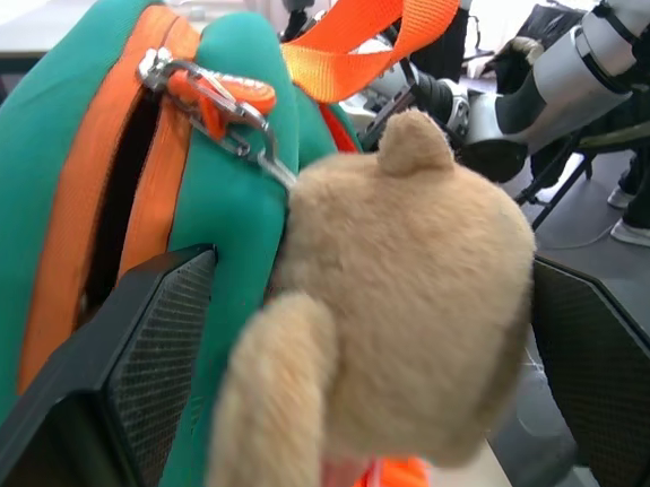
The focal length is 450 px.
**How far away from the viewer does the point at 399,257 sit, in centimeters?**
roughly 9.2 cm

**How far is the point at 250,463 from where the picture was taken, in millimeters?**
roughly 67 mm

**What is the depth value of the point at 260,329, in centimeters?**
roughly 8.4 cm

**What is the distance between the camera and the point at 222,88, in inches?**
roughly 3.9 in

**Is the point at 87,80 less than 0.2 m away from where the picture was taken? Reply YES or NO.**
YES

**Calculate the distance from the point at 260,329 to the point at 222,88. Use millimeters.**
roughly 54 mm

